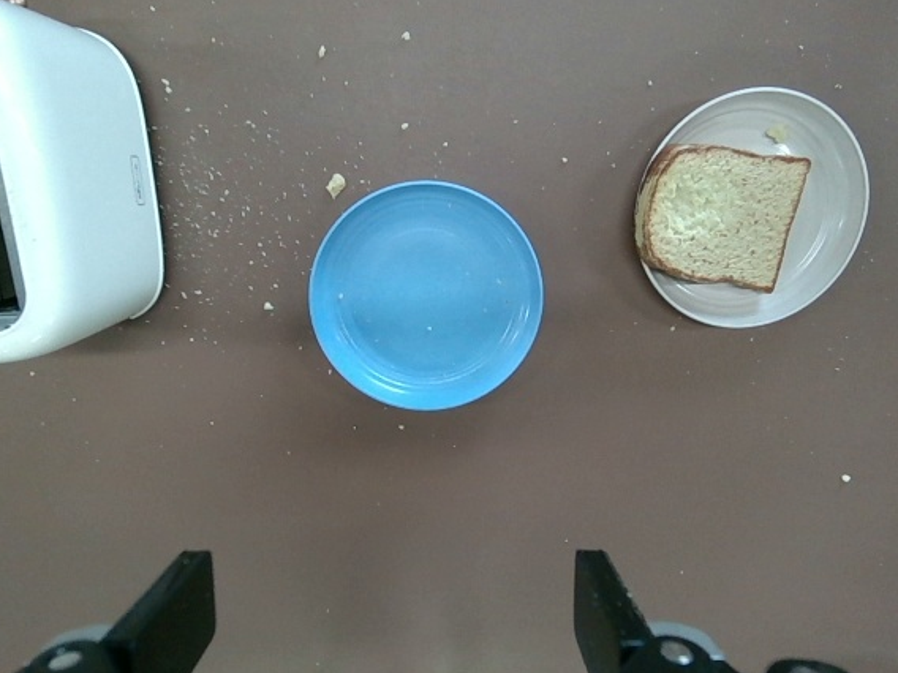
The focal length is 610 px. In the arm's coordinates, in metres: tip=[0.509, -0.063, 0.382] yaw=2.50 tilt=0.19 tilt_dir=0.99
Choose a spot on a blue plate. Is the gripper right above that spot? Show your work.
Blue plate: at (427, 277)
Where the gripper would land: (418, 281)
Error right in the image: about 0.008 m
Error up in the image: about 0.005 m
Image right, in the arm's axes = (cos(yaw), sin(yaw)) = (cos(2.50), sin(2.50)) = (-0.801, 0.598)
Image up, in the arm's axes = (-sin(yaw), cos(yaw)) = (-0.598, -0.801)
Move = error right * image right + error up * image up = 0.008 * (-0.801, 0.598) + 0.005 * (-0.598, -0.801) = (-0.009, 0.001) m
Goal = tip + move = (0.509, -0.063) + (-0.009, 0.001) = (0.500, -0.062) m
Distance to move = sqrt((-0.009)^2 + 0.001^2) = 0.009 m
Lined up (within 0.02 m)? 0.009 < 0.02, so yes
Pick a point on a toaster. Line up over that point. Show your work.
Toaster: at (41, 234)
Where the gripper would land: (418, 281)
Error right in the image: about -0.221 m
Error up in the image: about 0.065 m
Image right, in the arm's axes = (cos(yaw), sin(yaw)) = (cos(2.50), sin(2.50)) = (-0.801, 0.598)
Image up, in the arm's axes = (-sin(yaw), cos(yaw)) = (-0.598, -0.801)
Move = error right * image right + error up * image up = -0.221 * (-0.801, 0.598) + 0.065 * (-0.598, -0.801) = (0.138, -0.184) m
Goal = tip + move = (0.509, -0.063) + (0.138, -0.184) = (0.647, -0.247) m
Distance to move = sqrt(0.138^2 + (-0.184)^2) = 0.230 m
Lined up to begin with (within 0.02 m)? 0.230 >= 0.02, so no
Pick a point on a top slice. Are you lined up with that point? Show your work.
Top slice: at (716, 206)
Where the gripper would land: (418, 281)
Error right in the image: about 0.243 m
Error up in the image: about 0.064 m
Image right, in the arm's axes = (cos(yaw), sin(yaw)) = (cos(2.50), sin(2.50)) = (-0.801, 0.598)
Image up, in the arm's axes = (-sin(yaw), cos(yaw)) = (-0.598, -0.801)
Move = error right * image right + error up * image up = 0.243 * (-0.801, 0.598) + 0.064 * (-0.598, -0.801) = (-0.233, 0.094) m
Goal = tip + move = (0.509, -0.063) + (-0.233, 0.094) = (0.276, 0.031) m
Distance to move = sqrt((-0.233)^2 + 0.094^2) = 0.251 m
Lined up (within 0.02 m)? 0.251 >= 0.02, so no
